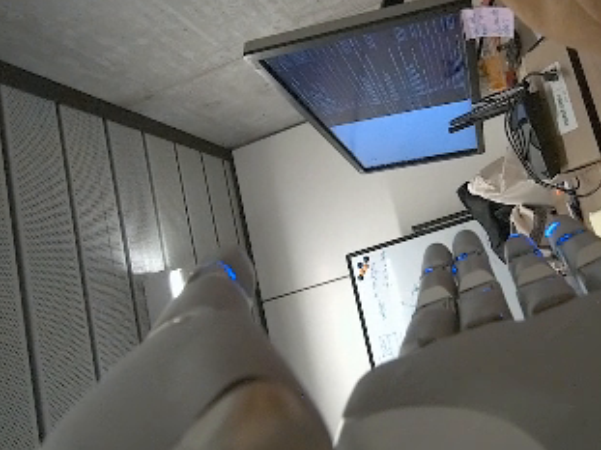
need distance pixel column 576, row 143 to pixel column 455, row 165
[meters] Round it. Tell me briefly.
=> That's roughly 1.7 metres.
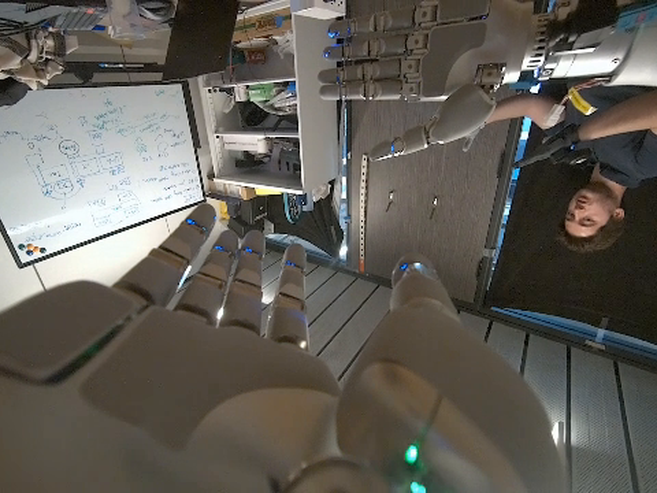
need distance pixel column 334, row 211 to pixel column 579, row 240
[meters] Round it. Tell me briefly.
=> That's roughly 1.4 metres.
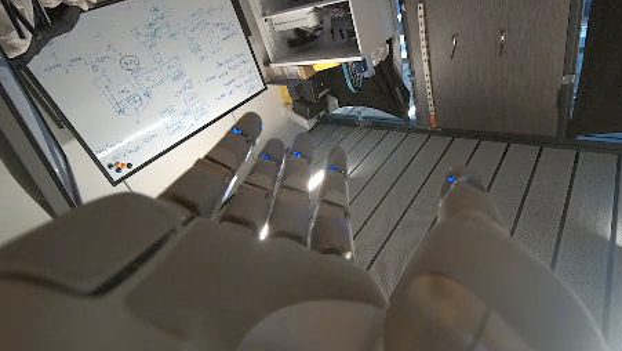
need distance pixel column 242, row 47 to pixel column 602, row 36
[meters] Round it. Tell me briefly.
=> That's roughly 2.1 metres.
